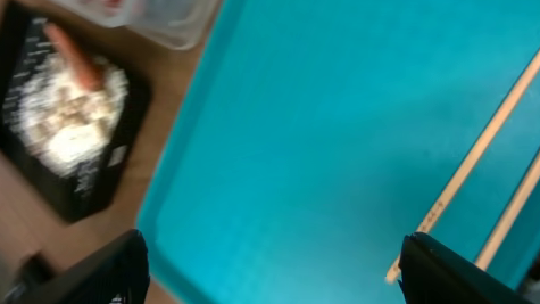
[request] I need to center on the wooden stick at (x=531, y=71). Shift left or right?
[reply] Right
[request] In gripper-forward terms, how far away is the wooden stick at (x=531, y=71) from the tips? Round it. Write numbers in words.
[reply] Seventeen centimetres
